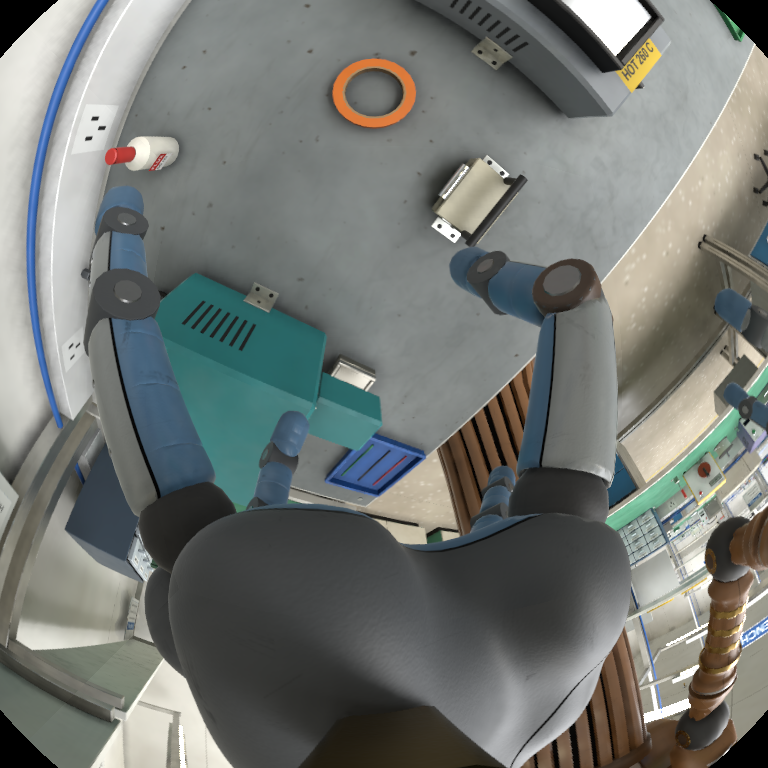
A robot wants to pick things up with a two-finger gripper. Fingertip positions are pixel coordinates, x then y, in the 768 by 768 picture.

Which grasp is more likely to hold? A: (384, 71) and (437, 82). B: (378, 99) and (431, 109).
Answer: B

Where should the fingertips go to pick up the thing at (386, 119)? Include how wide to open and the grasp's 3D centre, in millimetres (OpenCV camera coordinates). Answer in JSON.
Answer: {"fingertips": [[389, 96], [424, 101]], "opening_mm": 37, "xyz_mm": [24, -296, 215]}

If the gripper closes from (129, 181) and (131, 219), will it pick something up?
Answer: No

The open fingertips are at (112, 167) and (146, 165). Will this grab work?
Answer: Yes

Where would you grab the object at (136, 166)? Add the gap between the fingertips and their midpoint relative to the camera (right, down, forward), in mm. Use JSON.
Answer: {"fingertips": [[133, 172], [134, 133]], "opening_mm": 42, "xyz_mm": [-242, -224, 159]}

